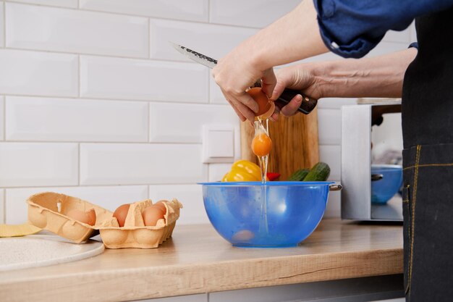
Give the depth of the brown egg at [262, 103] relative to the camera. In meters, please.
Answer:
approximately 1.35 metres
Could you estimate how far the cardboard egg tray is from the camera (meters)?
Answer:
approximately 1.35 metres
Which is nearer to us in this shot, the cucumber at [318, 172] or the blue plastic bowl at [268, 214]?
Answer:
the blue plastic bowl
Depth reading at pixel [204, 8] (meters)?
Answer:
approximately 1.76 metres
